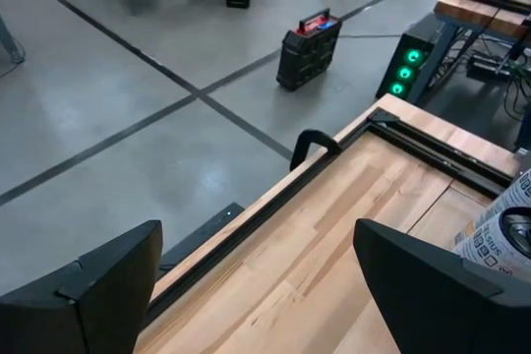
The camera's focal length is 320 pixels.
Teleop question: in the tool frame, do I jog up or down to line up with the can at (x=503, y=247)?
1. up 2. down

2.

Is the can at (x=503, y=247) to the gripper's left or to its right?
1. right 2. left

1.

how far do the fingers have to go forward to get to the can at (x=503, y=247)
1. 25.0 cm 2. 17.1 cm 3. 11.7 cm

3.

